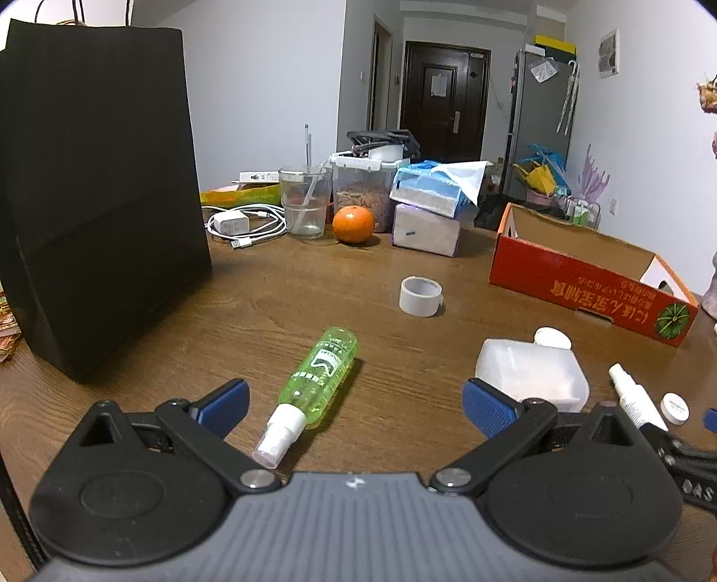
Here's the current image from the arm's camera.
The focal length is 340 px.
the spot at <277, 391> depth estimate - 0.25m
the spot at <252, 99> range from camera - 2.54m
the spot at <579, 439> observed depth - 0.07m
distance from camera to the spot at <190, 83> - 2.58m
